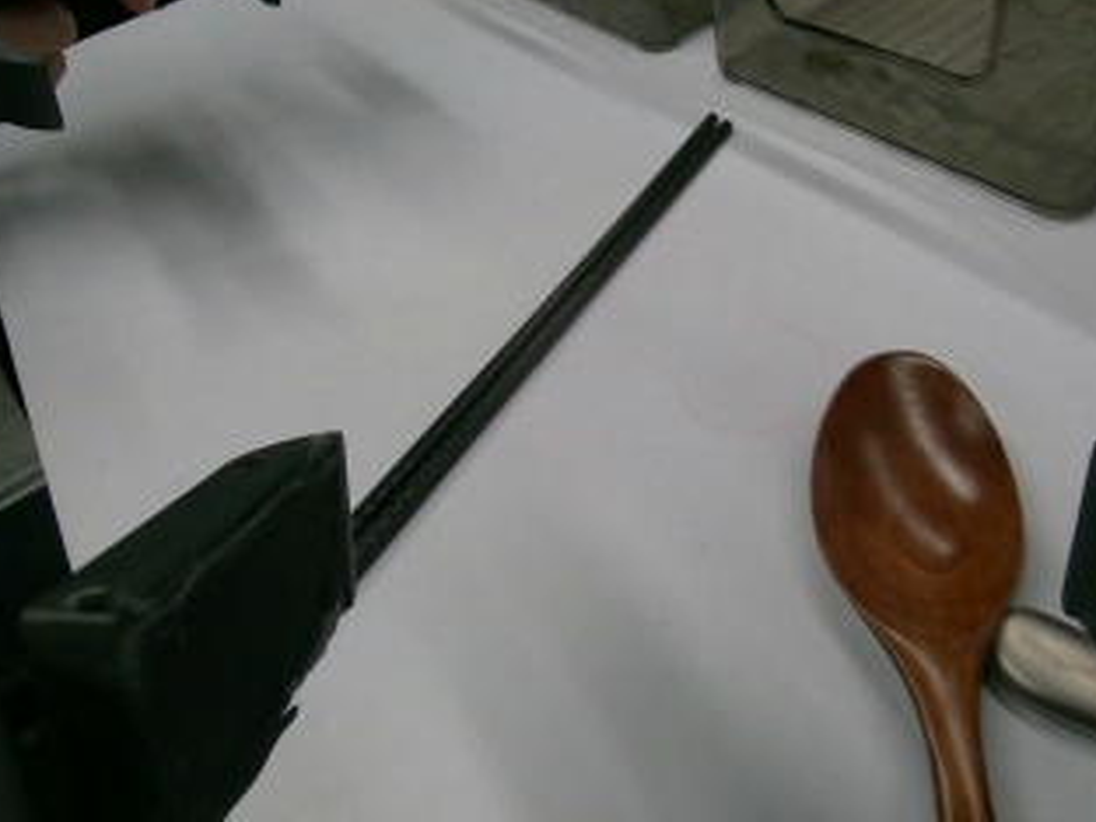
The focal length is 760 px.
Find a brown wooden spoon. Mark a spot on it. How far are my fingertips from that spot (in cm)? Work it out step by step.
Where the fingertips would meet: pixel (689, 460), depth ≈ 11.2 cm
Brown wooden spoon: pixel (915, 508), depth ≈ 15.3 cm
Ahead = object depth - fingertip depth = 15.3 - 11.2 = 4.1 cm
Right of the fingertips ≈ 4.9 cm
Down from the fingertips ≈ 1.3 cm
Total distance = √(ahead² + right² + down²) = √(4.1² + 4.9² + 1.3²) = 6.5 cm
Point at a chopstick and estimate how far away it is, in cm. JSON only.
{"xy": [390, 505], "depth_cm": 19.3}
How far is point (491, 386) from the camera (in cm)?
21.3
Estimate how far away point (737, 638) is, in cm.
15.8
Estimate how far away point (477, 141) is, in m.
0.299
